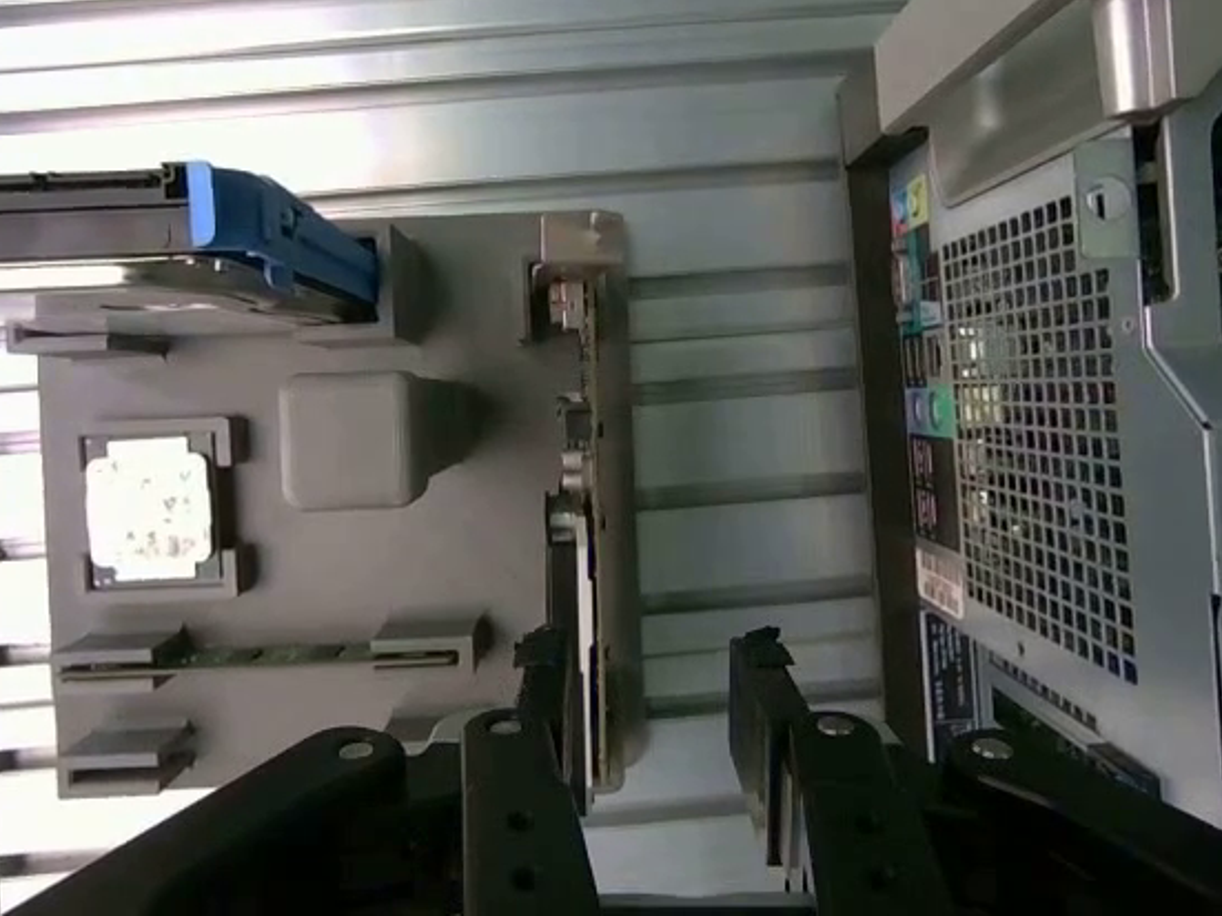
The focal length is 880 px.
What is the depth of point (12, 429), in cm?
32.7
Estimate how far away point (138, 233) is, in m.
0.171
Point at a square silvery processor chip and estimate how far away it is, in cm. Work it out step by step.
Location: (149, 489)
Endpoints: (145, 440), (152, 582)
Span in pixels = sqrt((152 - 145)^2 + (582 - 440)^2) = 142 px
Physical span: about 5.0 cm
Depth = focal length * physical span / span in pixels = 880 * 5.0 / 142 = 31.0 cm
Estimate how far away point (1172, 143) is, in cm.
17.6
